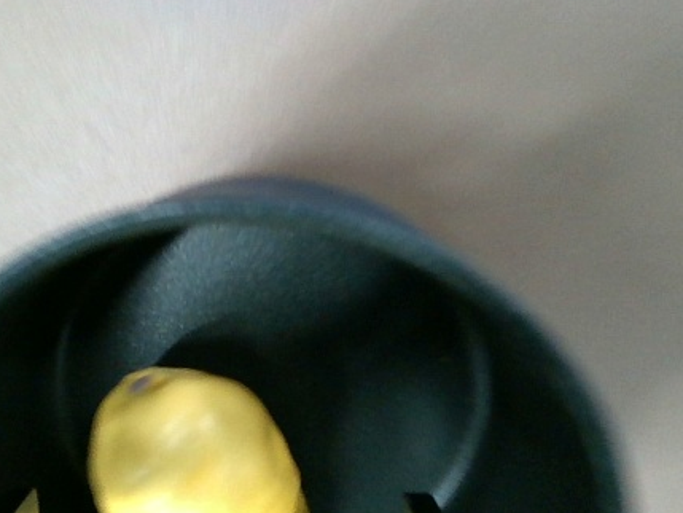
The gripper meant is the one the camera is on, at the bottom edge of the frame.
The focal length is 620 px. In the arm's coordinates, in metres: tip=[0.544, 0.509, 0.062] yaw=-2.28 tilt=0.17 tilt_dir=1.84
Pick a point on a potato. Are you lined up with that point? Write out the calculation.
Potato: pixel (201, 489)
Spot straight below the gripper: (231, 486)
Gap right in the picture ~ -0.008 m
Gap up in the picture ~ 0.000 m
Picture right, in the arm's axes = (cos(yaw), sin(yaw)) = (cos(-2.28), sin(-2.28)) = (-0.651, -0.759)
Picture up, in the arm's axes = (-sin(yaw), cos(yaw)) = (0.759, -0.651)
Move = gap right * picture right + gap up * picture up = -0.008 * (-0.651, -0.759) + 0.000 * (0.759, -0.651) = (0.005, 0.006) m
New position = tip + move = (0.544, 0.509) + (0.005, 0.006) = (0.549, 0.515) m
Distance to move = sqrt(0.005**2 + 0.006**2) = 0.008 m
Lined up (within 0.02 m)? 0.008 < 0.02, so yes
